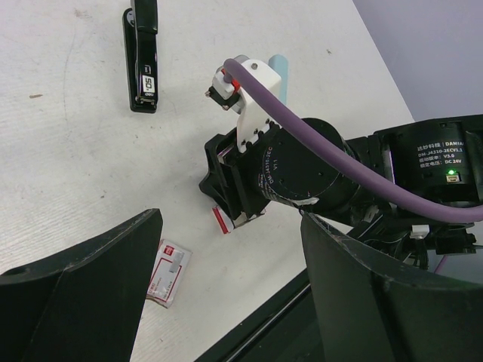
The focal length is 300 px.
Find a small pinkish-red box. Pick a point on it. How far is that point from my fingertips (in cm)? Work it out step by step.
Where the fingertips would meet: at (229, 218), depth ≈ 14.9 cm
Small pinkish-red box: at (170, 274), depth ≈ 33.4 cm
Ahead = object depth - fingertip depth = 33.4 - 14.9 = 18.5 cm
Right of the fingertips ≈ -7.4 cm
Down from the fingertips ≈ 8.4 cm
Total distance = √(ahead² + right² + down²) = √(18.5² + (-7.4)² + 8.4²) = 21.6 cm
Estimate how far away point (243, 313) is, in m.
0.38
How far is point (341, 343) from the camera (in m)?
0.09
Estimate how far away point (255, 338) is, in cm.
37.9
